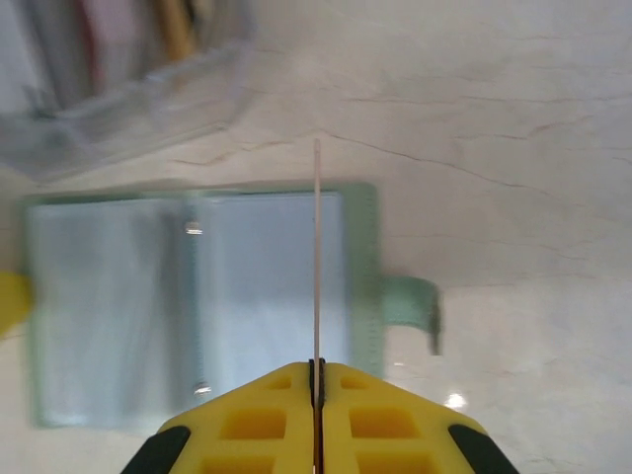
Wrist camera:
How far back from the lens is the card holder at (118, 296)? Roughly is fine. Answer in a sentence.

Its depth is about 17 cm.

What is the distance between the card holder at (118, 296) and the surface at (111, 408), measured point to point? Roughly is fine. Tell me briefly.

Straight line: 5 cm.

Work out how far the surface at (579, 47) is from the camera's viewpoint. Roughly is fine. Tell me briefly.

Depth: 16 cm.

